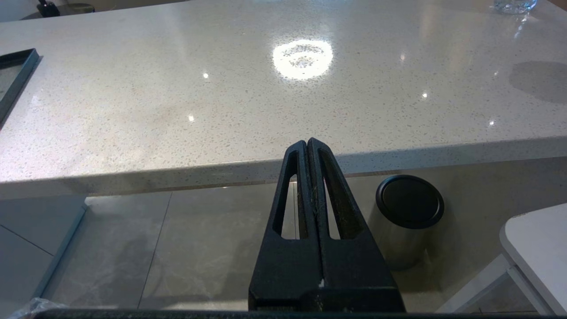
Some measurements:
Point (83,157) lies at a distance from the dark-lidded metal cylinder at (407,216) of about 81.3 centimeters.
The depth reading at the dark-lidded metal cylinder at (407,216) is 85.0 centimeters.
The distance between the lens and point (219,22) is 63.0 centimeters.
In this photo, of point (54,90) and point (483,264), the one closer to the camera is point (54,90).
